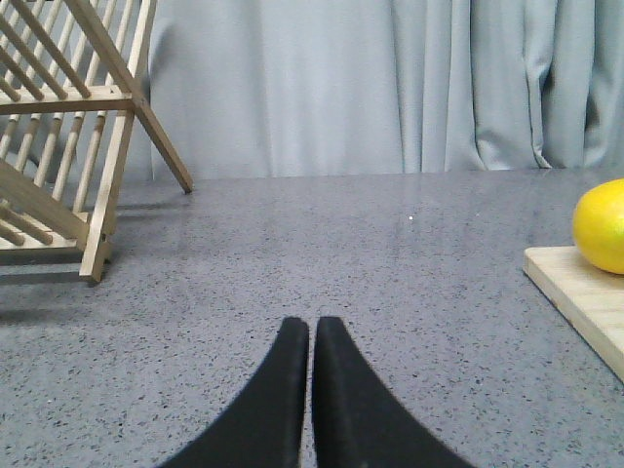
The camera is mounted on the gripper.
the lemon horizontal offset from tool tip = right: 18.8 cm
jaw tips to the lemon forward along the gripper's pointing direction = 19.4 cm
